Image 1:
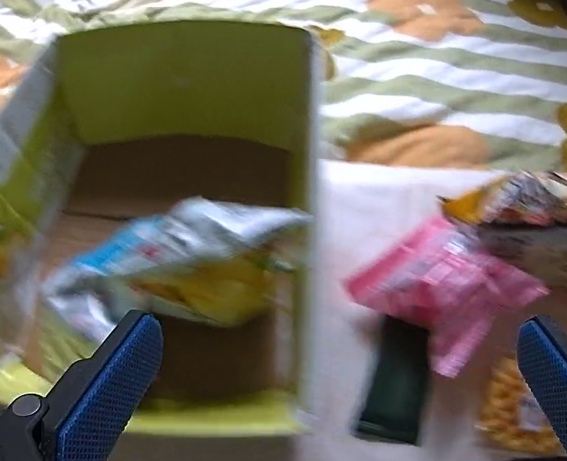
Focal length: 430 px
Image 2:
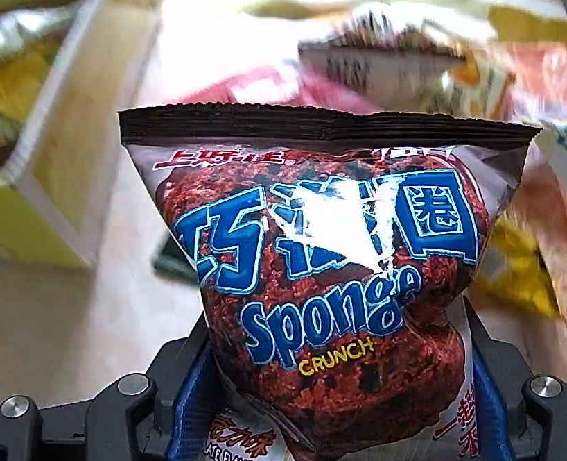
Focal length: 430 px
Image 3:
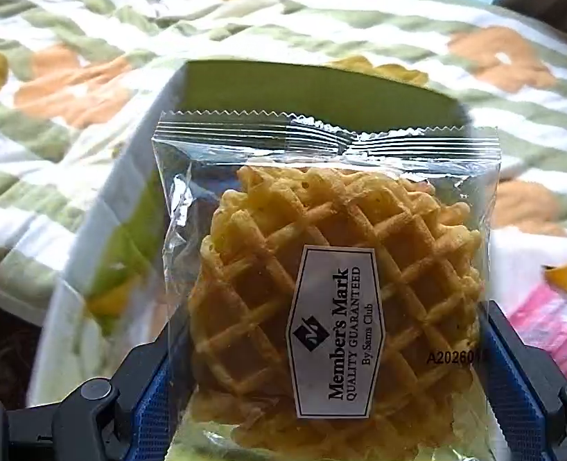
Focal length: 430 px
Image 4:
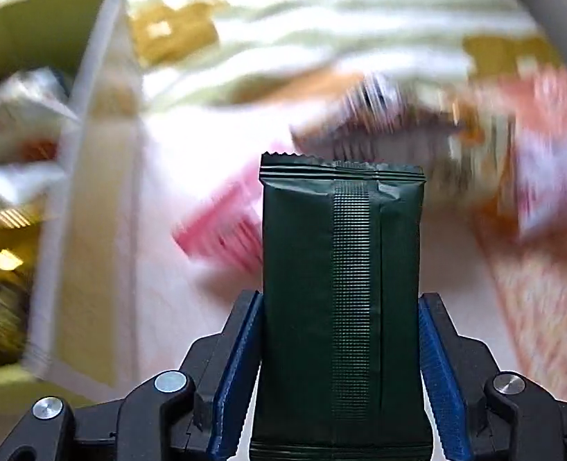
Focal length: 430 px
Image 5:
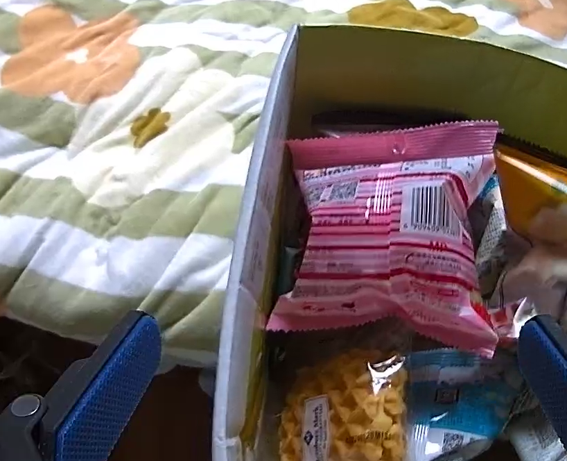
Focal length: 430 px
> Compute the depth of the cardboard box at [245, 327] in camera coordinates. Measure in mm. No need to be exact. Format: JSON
{"value_mm": 174}
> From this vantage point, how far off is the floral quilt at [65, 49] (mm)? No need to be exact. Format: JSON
{"value_mm": 597}
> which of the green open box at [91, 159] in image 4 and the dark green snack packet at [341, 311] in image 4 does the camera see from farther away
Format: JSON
{"value": "green open box"}
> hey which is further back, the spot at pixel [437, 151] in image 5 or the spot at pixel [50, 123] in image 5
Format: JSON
{"value": "spot at pixel [50, 123] in image 5"}
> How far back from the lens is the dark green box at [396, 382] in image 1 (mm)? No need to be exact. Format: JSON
{"value_mm": 296}
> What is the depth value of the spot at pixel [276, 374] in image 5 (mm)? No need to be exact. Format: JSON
{"value_mm": 234}
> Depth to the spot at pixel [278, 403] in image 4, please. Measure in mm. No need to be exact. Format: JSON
{"value_mm": 108}
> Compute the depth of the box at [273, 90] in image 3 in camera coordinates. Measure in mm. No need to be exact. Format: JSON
{"value_mm": 355}
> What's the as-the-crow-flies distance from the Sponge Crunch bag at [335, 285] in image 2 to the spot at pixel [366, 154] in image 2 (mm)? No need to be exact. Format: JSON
{"value_mm": 34}
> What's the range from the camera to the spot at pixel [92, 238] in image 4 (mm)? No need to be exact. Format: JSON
{"value_mm": 210}
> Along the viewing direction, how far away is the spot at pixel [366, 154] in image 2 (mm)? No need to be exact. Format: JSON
{"value_mm": 95}
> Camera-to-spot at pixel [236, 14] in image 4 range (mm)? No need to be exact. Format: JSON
{"value_mm": 744}
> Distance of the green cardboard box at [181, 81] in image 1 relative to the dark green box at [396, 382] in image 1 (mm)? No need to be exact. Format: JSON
{"value_mm": 314}
